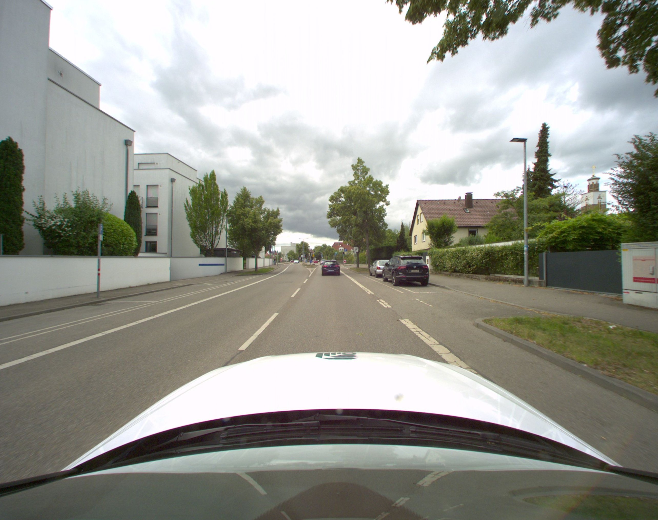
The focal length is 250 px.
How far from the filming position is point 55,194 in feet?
44.7

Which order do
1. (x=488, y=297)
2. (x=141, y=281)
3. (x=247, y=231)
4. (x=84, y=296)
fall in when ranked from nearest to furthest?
(x=488, y=297), (x=84, y=296), (x=141, y=281), (x=247, y=231)

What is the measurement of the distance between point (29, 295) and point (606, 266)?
19.3 m

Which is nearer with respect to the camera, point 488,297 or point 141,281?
point 488,297

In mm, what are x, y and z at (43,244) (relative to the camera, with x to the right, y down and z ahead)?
(-12999, -677, 11556)

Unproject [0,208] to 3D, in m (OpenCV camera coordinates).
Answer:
(-12.23, -1.90, 9.44)

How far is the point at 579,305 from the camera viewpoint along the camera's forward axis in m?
6.61

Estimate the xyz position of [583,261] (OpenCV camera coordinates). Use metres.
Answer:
(8.70, 0.03, 8.35)

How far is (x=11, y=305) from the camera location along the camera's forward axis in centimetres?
840

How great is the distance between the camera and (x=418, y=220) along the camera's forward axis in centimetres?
3740

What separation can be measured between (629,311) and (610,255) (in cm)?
284

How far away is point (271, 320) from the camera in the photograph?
6.40 metres

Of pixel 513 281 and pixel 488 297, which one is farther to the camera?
pixel 513 281

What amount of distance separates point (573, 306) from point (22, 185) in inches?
758

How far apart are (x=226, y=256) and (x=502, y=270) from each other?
23994mm

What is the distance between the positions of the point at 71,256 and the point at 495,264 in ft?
68.7

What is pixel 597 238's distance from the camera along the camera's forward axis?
9704 mm

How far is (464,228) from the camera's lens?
30.7 meters

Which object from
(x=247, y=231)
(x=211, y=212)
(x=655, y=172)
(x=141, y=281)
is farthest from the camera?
(x=247, y=231)

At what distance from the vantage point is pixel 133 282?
13603 millimetres

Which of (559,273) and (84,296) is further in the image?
(84,296)

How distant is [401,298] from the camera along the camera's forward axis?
9415 mm

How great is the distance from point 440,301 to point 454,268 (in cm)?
859
